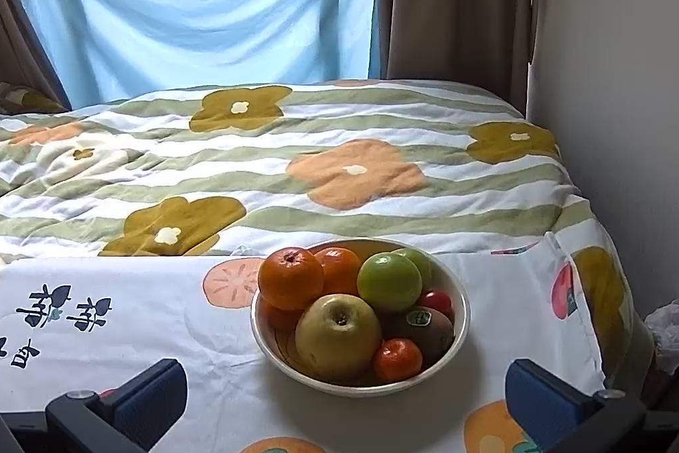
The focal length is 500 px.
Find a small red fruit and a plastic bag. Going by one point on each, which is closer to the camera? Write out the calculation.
Small red fruit: at (396, 361), depth ≈ 39.4 cm
Plastic bag: at (675, 325), depth ≈ 78.9 cm
Depths: 39.4 < 78.9
Answer: small red fruit
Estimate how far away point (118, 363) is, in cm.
44.4
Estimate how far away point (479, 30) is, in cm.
150.0
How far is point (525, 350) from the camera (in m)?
0.448
